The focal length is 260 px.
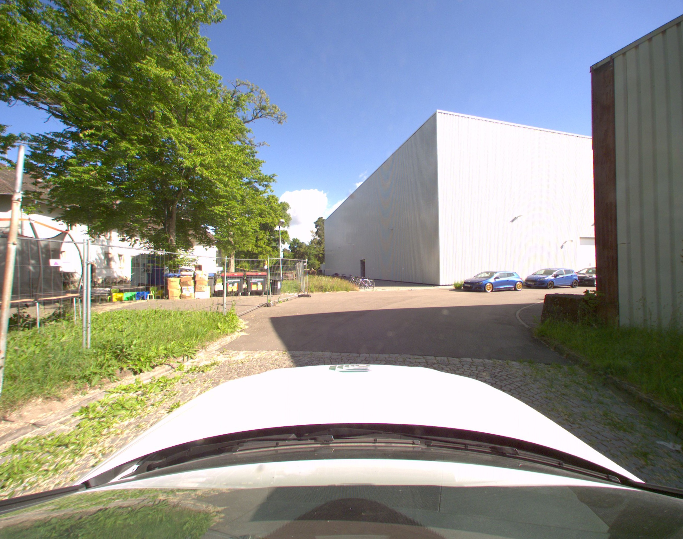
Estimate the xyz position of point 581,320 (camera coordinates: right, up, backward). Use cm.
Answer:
(495, -109, -538)

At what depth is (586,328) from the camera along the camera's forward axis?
16.3 feet

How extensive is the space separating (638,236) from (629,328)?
2099mm

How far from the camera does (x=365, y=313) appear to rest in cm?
842

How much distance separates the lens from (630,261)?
4929 millimetres

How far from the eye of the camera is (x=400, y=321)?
23.6ft

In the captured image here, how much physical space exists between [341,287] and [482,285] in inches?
366

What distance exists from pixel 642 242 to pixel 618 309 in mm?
1314

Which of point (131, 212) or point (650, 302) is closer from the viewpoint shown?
point (650, 302)

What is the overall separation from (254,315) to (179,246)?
10.6 meters

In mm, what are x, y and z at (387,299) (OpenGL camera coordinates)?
(1932, -1483, -12019)

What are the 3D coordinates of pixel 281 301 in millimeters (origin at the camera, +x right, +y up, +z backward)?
(-2990, -1532, -11810)

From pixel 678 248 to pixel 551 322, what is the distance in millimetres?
2295

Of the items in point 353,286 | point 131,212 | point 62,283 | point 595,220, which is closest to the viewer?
point 595,220

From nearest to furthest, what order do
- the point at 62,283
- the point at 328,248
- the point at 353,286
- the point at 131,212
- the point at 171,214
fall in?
1. the point at 62,283
2. the point at 131,212
3. the point at 171,214
4. the point at 353,286
5. the point at 328,248

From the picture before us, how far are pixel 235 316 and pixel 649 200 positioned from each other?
9.30 m

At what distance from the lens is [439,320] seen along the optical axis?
7451mm

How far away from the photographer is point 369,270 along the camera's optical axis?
36527 mm

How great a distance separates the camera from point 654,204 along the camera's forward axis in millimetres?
4624

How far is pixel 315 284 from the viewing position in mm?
18210

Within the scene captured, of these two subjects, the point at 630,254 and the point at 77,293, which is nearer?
the point at 630,254

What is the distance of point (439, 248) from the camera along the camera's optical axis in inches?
828

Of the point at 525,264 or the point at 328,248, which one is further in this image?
the point at 328,248
